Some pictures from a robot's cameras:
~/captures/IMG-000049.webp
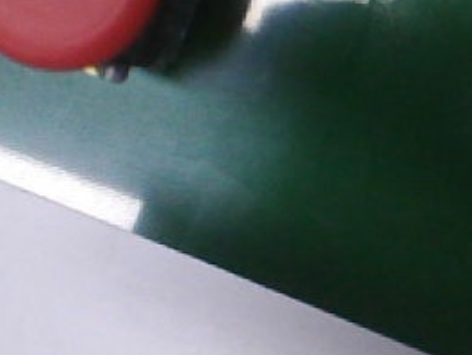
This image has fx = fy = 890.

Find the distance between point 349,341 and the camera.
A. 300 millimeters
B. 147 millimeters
A. 300 millimeters
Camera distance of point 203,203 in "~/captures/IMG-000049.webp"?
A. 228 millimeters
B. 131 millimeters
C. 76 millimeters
A. 228 millimeters
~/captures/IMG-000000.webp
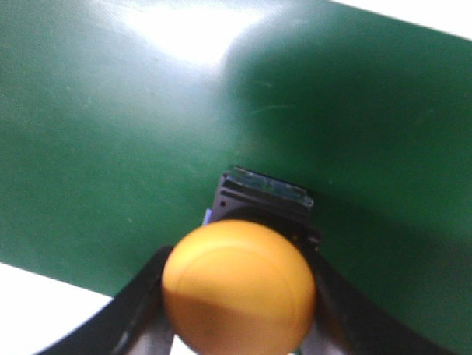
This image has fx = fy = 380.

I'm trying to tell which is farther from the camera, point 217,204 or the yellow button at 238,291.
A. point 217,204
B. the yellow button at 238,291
A. point 217,204
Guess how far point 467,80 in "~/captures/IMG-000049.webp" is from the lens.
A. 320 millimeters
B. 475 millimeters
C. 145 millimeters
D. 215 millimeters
D. 215 millimeters
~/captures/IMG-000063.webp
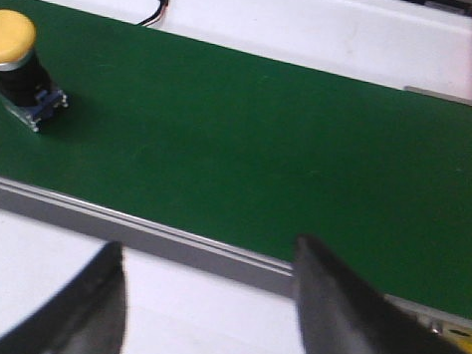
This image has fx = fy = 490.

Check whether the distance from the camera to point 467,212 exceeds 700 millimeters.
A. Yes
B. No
B. No
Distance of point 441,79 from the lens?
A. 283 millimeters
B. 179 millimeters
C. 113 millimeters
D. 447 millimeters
D. 447 millimeters
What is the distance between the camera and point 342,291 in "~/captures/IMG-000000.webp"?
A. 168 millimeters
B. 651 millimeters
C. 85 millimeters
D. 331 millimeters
C. 85 millimeters
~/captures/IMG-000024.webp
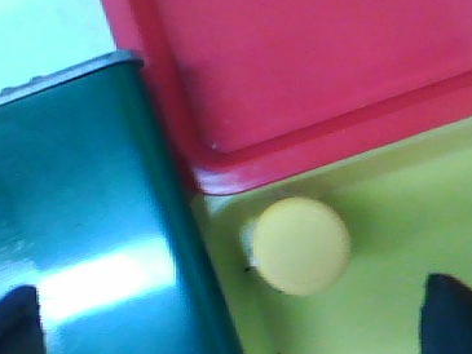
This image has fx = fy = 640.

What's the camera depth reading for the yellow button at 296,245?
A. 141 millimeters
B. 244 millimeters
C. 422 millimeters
B. 244 millimeters
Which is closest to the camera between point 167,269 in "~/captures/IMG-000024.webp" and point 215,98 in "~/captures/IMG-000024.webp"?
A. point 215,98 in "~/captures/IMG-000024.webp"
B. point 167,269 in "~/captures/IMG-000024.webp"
B. point 167,269 in "~/captures/IMG-000024.webp"
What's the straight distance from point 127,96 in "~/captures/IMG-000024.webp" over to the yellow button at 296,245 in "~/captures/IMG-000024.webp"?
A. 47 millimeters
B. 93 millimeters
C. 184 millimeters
B. 93 millimeters
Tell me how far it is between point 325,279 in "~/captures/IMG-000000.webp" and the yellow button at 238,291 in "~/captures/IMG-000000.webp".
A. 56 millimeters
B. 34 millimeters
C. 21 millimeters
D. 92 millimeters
C. 21 millimeters
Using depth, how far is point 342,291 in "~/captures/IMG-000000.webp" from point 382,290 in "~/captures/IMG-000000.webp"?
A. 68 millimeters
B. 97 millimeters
B. 97 millimeters
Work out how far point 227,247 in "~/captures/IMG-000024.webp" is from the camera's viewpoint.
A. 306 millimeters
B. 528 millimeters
A. 306 millimeters
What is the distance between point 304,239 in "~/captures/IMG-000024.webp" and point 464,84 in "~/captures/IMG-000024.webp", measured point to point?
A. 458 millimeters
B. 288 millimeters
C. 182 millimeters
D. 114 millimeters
D. 114 millimeters
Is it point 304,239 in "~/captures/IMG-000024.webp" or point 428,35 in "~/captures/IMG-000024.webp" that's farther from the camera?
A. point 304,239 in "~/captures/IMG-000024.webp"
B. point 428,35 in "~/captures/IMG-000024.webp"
B. point 428,35 in "~/captures/IMG-000024.webp"
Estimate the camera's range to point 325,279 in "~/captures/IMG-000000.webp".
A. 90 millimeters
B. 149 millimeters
A. 90 millimeters
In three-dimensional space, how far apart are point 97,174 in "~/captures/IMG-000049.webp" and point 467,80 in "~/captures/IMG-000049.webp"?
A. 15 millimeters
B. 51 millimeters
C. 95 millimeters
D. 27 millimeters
C. 95 millimeters
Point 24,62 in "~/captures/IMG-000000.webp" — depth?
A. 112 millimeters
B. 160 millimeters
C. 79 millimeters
B. 160 millimeters
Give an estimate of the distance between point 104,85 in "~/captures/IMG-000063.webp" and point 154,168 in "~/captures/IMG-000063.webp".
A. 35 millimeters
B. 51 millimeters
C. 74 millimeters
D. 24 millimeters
C. 74 millimeters
